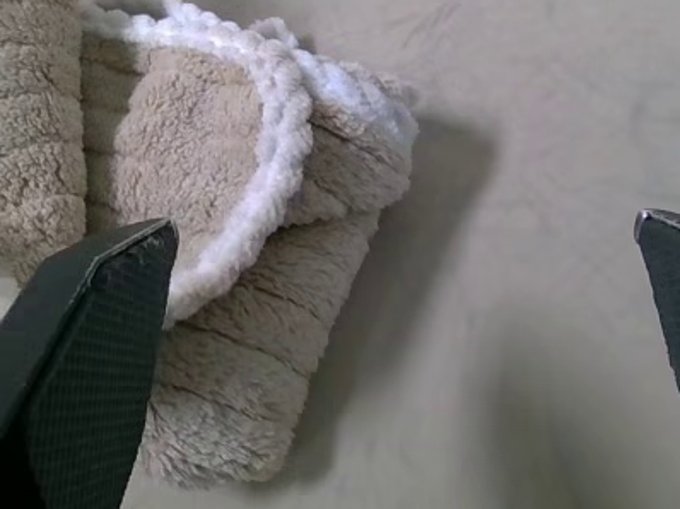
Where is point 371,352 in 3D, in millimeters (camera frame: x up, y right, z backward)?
(-22, 7, -156)

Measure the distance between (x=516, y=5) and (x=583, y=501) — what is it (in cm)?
15.0

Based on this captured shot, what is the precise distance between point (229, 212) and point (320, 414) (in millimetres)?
49

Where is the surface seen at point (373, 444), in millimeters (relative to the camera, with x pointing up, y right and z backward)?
(-40, 7, -146)

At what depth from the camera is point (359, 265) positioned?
0.16 metres

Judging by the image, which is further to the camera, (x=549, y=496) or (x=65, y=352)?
(x=549, y=496)

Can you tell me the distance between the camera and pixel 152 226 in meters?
0.09

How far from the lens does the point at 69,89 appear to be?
0.16 metres

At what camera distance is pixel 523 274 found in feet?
0.52

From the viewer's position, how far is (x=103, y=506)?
0.245 ft

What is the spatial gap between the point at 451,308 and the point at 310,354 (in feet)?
0.12

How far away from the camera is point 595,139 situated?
0.576 ft

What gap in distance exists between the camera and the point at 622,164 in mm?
169

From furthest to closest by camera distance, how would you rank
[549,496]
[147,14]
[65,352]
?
1. [147,14]
2. [549,496]
3. [65,352]

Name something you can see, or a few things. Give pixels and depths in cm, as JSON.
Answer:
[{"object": "towel", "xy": [11, 127], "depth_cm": 14.5}]

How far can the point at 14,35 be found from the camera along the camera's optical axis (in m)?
0.15

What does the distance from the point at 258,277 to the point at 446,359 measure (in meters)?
0.05

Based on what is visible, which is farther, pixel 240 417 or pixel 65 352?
pixel 240 417
